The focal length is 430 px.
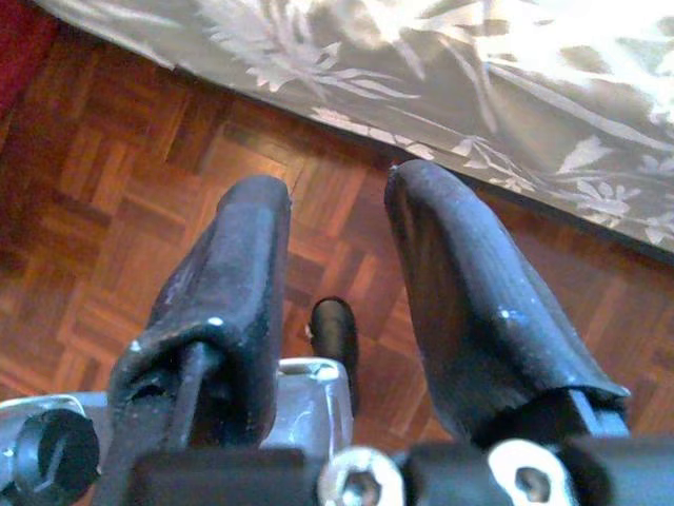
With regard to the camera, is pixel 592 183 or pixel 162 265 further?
pixel 162 265

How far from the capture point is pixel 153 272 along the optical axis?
0.75m

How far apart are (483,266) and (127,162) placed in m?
0.80

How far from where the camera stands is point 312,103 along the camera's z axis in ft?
1.54

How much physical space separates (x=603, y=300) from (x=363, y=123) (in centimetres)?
48.6

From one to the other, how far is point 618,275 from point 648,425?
0.793 ft

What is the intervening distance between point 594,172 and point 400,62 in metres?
0.20

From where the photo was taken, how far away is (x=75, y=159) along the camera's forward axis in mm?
767

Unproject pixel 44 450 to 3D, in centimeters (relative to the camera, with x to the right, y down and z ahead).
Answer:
(-19.8, 13.5, 29.0)

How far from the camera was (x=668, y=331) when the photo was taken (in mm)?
650

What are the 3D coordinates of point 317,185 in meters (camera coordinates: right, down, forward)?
(-0.029, -0.110, 0.699)

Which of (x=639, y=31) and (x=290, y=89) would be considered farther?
(x=290, y=89)

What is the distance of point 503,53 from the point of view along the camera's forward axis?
27.9 centimetres

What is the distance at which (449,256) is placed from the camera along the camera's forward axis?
0.07 metres

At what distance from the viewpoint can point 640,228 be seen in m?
0.46

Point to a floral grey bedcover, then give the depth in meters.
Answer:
(475, 94), 0.315 meters

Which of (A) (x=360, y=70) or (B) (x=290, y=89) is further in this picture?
(B) (x=290, y=89)

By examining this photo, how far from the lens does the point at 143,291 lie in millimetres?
751
